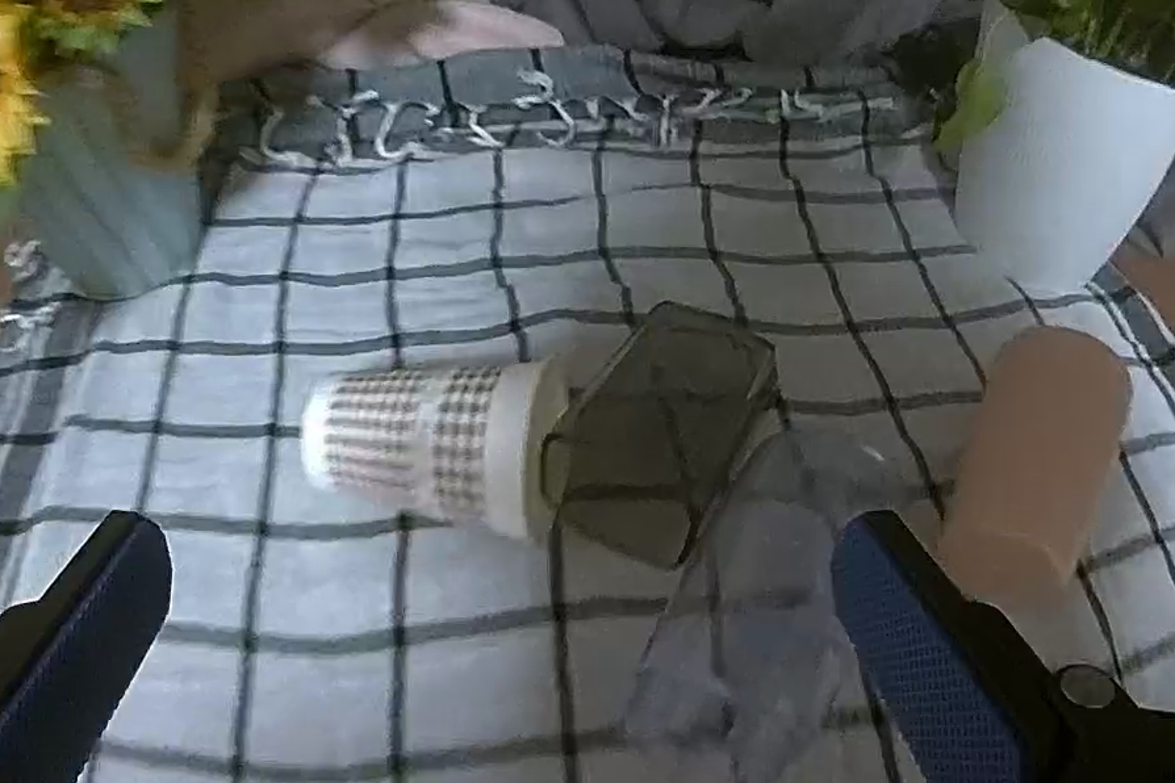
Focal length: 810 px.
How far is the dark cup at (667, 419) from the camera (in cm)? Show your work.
True size ≈ 10.9 cm
Edge pixels: (588, 539), (734, 319)
Size in the image = √((734 - 588)² + (539 - 319)²) = 264 px
Distance = focal length × true size / size in the image = 810 × 10.9 / 264 = 33.4 cm
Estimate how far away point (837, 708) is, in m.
0.252
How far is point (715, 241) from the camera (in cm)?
44.7
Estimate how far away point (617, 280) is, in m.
0.427
